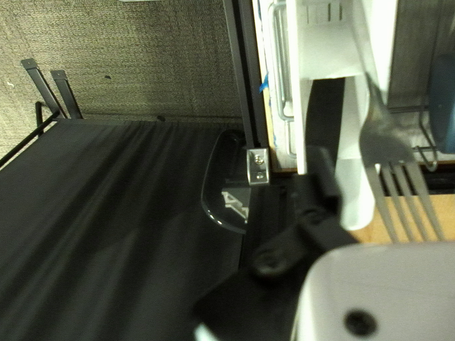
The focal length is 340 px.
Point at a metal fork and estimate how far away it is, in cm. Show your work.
Pixel: (386, 153)
Edges: (365, 171), (413, 154)
Span in pixels = √((413 − 365)² + (171 − 154)²) = 51 px
True span ≈ 2.1 cm
Distance from the camera = focal length × true span ÷ span in pixels = 340 × 2.1 ÷ 51 = 14.0 cm
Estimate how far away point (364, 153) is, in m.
0.158
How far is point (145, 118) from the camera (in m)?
1.315
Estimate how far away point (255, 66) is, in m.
0.272
